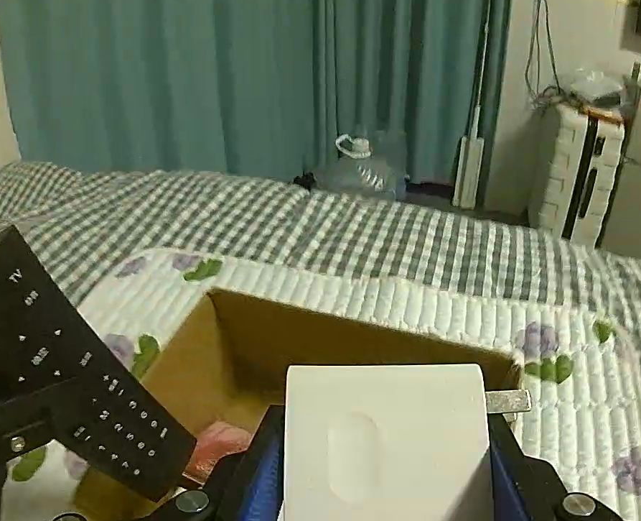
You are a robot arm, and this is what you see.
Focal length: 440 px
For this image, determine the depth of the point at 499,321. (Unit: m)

0.395

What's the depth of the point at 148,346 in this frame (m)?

0.401

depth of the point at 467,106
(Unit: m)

1.968

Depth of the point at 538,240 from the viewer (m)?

0.499

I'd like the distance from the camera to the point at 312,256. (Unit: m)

0.499

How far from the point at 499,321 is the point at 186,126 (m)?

1.276

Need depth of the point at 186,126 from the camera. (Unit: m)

1.389

